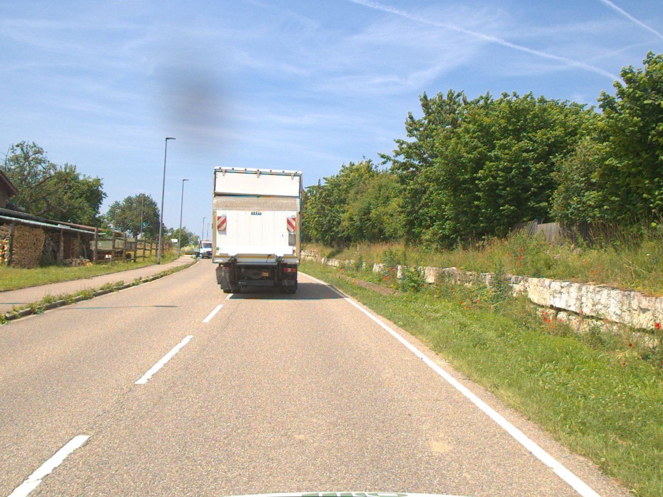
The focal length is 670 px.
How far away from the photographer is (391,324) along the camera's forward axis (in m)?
13.4

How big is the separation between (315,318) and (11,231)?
2119cm

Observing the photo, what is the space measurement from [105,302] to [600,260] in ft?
38.5

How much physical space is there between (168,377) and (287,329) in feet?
15.5

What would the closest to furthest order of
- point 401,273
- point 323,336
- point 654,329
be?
point 654,329 < point 323,336 < point 401,273

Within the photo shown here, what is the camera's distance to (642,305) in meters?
10.1

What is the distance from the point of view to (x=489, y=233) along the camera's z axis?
2314cm

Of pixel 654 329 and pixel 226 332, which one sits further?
pixel 226 332

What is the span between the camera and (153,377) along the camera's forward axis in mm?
7725

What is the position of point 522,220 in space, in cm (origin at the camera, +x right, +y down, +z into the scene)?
(615, -84, 2169)

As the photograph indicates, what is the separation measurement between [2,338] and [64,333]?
104 cm

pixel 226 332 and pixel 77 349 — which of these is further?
pixel 226 332

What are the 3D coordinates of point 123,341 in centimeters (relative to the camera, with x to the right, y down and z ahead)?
(-327, 139, 1044)

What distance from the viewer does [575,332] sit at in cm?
1164

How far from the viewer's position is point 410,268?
1044 inches

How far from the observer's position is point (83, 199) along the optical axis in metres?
60.7

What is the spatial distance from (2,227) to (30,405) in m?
27.2

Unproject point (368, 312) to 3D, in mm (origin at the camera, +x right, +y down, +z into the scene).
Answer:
(852, 1428, 15615)

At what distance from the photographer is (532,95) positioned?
2171cm

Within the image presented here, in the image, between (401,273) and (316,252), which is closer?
(401,273)

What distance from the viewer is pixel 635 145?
12.9 meters

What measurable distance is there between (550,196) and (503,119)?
281cm

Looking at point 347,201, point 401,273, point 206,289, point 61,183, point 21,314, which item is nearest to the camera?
point 21,314
